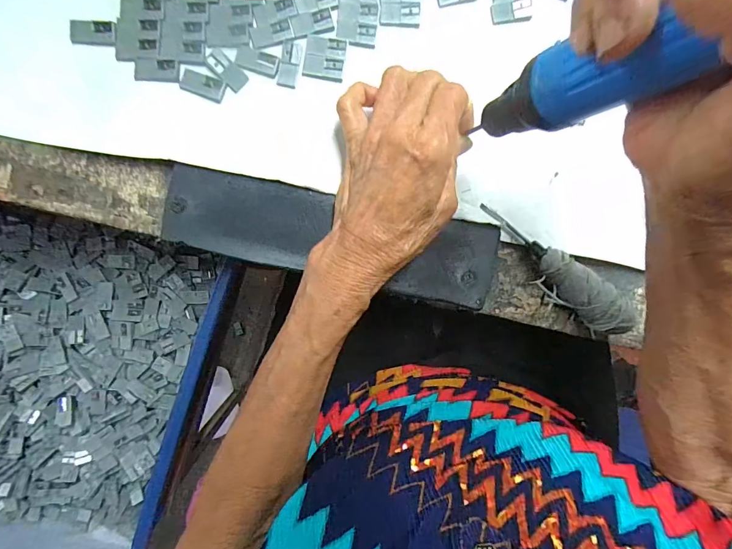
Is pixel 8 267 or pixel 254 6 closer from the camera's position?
pixel 254 6

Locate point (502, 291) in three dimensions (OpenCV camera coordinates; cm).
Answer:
(9.4, 1.2, 26.7)

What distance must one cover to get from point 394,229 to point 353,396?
0.581 feet

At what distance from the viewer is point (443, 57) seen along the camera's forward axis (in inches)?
10.34

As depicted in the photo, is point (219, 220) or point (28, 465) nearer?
point (219, 220)

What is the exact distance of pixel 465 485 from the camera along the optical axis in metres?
0.216

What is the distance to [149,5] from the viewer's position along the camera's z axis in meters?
0.241

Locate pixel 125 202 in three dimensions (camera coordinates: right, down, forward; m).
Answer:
(-0.156, -0.046, 0.240)

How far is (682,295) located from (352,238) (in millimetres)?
155

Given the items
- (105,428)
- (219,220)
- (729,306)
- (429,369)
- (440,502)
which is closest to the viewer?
(729,306)

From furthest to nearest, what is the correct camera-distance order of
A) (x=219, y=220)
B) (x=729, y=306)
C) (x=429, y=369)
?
1. (x=429, y=369)
2. (x=219, y=220)
3. (x=729, y=306)

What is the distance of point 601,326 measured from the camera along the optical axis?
251 mm

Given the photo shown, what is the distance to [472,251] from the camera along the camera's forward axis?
253 millimetres

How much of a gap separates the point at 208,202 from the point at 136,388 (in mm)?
260

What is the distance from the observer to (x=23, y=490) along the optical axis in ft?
1.252

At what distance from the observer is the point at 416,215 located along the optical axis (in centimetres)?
19.8

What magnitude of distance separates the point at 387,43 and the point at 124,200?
0.203 meters

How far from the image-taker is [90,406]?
37.4 centimetres

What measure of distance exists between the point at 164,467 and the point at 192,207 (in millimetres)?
256

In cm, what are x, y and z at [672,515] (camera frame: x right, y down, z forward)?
(16.4, 12.9, 20.8)

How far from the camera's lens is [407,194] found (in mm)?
192

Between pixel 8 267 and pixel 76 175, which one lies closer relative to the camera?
pixel 76 175

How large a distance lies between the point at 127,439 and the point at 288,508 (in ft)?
0.920
